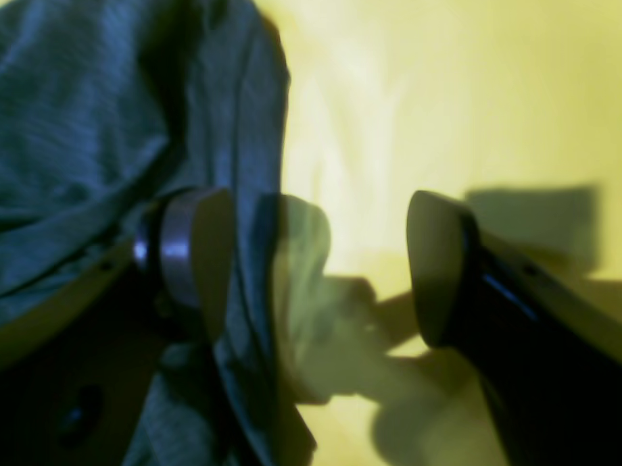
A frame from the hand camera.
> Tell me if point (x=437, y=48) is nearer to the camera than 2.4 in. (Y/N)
N
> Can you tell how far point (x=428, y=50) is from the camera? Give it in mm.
Point (x=428, y=50) sits about 133 mm away.
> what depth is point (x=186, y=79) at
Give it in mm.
142 mm.
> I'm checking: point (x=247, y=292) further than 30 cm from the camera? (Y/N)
N
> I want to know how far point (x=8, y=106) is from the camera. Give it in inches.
Maybe 5.7 in.
